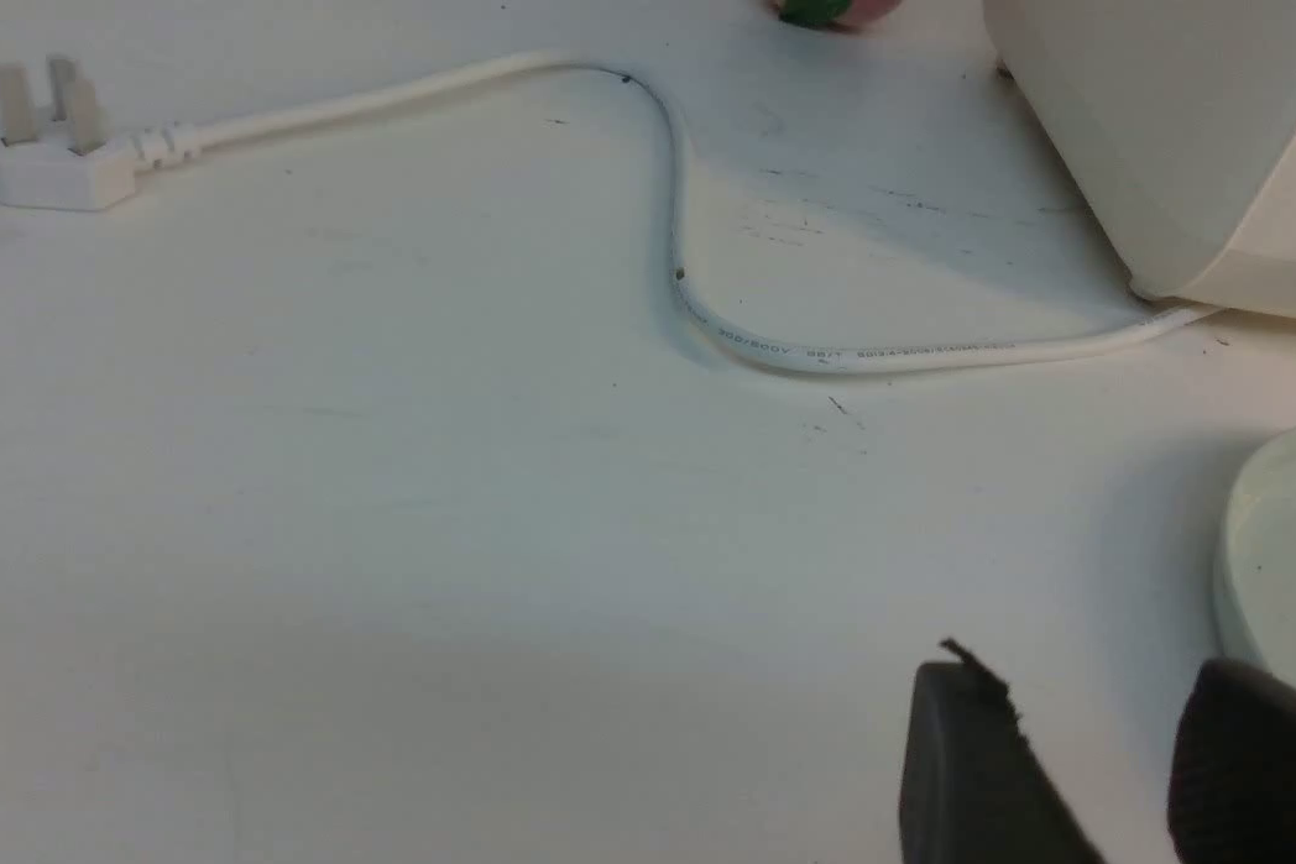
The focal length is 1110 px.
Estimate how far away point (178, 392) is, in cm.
25.7
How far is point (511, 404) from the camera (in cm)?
27.9
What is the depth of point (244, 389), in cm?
26.2
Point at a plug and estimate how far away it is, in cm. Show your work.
Pixel: (52, 165)
Edge pixels: (55, 207), (62, 56)
Size in the image = √((62 − 55)² + (207 − 56)²) = 151 px
True size ≈ 4.1 cm
Depth = focal length × true size ÷ size in the image = 1110 × 4.1 ÷ 151 = 30.1 cm
